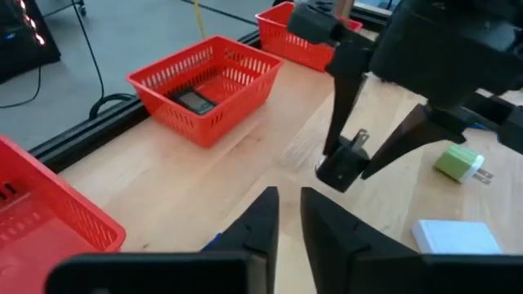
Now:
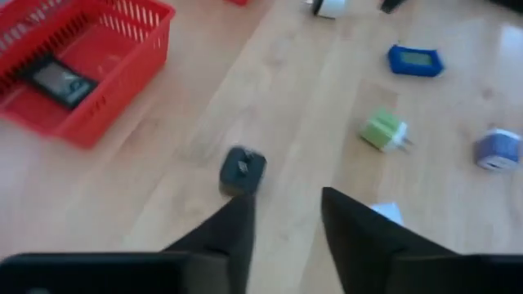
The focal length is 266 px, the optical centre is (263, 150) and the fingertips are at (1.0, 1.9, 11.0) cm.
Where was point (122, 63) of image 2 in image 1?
[239, 92]
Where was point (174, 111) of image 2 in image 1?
[271, 133]
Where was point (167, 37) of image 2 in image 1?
[273, 80]
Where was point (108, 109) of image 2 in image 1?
[223, 123]
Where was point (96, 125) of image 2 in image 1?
[215, 132]
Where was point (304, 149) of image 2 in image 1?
[382, 175]
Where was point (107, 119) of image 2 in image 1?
[222, 131]
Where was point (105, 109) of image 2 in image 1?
[222, 122]
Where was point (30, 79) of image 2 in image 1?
[177, 99]
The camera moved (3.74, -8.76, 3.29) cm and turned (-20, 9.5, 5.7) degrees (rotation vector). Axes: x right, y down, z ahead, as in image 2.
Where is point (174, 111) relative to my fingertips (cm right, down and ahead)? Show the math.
Match in image 1: (271, 133)
Lens distortion: small
Corrected for the turn = (271, 133) rotated by (20, -9.5, -5.7) degrees = (218, 34)
Disparity in y = 34 - 111 = -77 px
Pixels from centre = 34 - 150 = -116 px
Depth = (focal length × move down - pixels from centre × move ahead) / disparity = (266 × (-8.76) - (-116) × 3.29) / (-77) = (-2330.16 - (-381.64)) / (-77) = -1948.52 / (-77) = 25.3 cm
Right of the camera = (x - centre x) × depth / focal length = (174 - 263) × 25.3 / 266 = -8.5 cm
Down from the camera = (y - centre y) × depth / focal length = (111 - 150) × 25.3 / 266 = -3.7 cm
From the fingertips = (right, down, depth) - fingertips = (-8.5, -3.7, 25.3) - (1.0, 1.9, 11.0) = (-9.5, -5.6, 14.3) cm
Between the fingers? no
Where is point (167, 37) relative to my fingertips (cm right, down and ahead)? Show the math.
Match in image 1: (273, 80)
Lens distortion: small
Corrected for the turn = (273, 80) rotated by (20, -9.5, -5.7) degrees = (212, -34)
Disparity in y = -34 - 37 = -71 px
Pixels from centre = -34 - 150 = -184 px
Depth = (focal length × move down - pixels from centre × move ahead) / disparity = (266 × (-8.76) - (-184) × 3.29) / (-71) = (-2330.16 - (-605.36)) / (-71) = -1724.8 / (-71) = 24.3 cm
Right of the camera = (x - centre x) × depth / focal length = (167 - 263) × 24.3 / 266 = -8.8 cm
Down from the camera = (y - centre y) × depth / focal length = (37 - 150) × 24.3 / 266 = -10.3 cm
From the fingertips = (right, down, depth) - fingertips = (-8.8, -10.3, 24.3) - (1.0, 1.9, 11.0) = (-9.8, -12.2, 13.3) cm
Between the fingers? no
